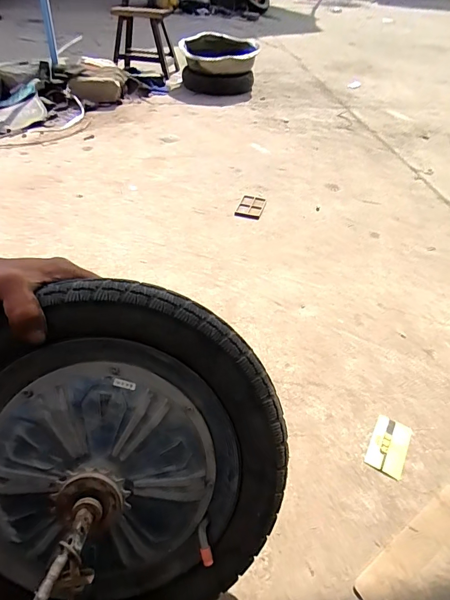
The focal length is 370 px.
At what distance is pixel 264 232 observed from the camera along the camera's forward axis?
875 millimetres

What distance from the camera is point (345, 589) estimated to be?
42.3 cm

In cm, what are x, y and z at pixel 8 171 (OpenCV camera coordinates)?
(-57.2, -34.0, 98.9)

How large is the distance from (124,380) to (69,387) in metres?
0.046

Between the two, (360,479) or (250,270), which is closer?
(360,479)

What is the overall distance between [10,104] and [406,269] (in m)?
1.303

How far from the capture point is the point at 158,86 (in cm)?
145.7

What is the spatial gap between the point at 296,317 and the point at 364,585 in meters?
0.401

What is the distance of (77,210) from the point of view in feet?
2.877

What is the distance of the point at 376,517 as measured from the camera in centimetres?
47.6

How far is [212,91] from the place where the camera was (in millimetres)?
1504

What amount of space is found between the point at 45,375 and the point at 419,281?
2.390 ft

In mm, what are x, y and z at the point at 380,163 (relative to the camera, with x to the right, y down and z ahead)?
(473, -414, 1135)

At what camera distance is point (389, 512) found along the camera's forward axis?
0.481 meters

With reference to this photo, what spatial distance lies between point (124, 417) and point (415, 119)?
4.986ft

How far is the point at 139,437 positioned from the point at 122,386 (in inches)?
1.85

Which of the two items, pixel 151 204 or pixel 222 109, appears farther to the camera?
pixel 222 109

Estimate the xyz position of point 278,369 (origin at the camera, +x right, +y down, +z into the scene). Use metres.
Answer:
(0.089, 0.115, 0.624)

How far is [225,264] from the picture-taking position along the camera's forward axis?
79.1 cm

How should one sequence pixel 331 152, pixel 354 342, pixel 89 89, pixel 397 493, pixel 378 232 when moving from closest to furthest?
pixel 397 493, pixel 354 342, pixel 378 232, pixel 331 152, pixel 89 89

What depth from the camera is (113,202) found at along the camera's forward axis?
0.918 meters

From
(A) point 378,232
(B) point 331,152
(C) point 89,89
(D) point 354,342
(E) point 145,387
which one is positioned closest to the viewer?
(E) point 145,387

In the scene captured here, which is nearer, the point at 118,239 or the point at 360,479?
the point at 360,479
